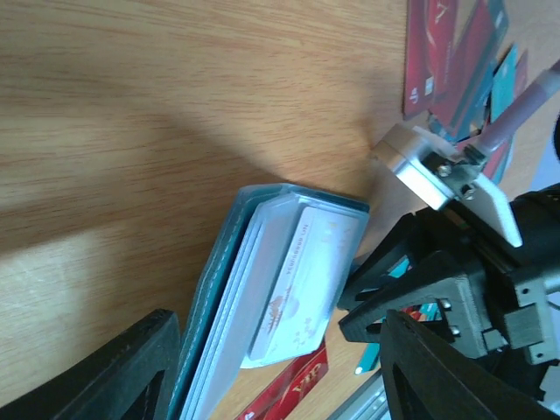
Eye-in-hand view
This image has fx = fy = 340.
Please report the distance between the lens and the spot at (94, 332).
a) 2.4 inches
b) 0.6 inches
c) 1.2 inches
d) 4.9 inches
d) 4.9 inches
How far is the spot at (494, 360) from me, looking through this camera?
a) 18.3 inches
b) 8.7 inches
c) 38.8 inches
a) 18.3 inches
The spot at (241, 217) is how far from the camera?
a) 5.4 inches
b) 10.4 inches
a) 5.4 inches
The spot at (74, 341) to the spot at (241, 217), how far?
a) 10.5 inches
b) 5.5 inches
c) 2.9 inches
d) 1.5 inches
c) 2.9 inches
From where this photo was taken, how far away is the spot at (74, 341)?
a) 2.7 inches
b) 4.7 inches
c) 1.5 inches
b) 4.7 inches
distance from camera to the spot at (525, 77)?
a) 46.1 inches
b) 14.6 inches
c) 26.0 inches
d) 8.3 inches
b) 14.6 inches
